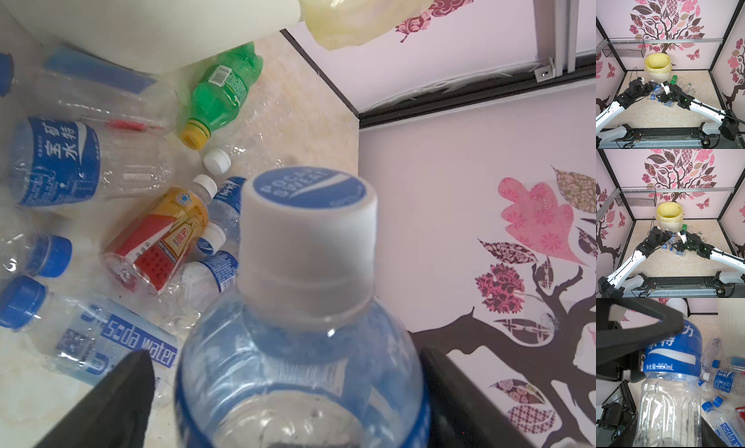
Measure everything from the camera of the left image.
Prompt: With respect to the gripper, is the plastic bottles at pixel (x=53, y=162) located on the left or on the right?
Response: Left, that's it.

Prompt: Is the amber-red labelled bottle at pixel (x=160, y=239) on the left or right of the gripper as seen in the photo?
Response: Left, judging by the image.

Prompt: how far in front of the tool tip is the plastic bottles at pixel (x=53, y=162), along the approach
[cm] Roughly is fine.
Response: That'd be 17cm.

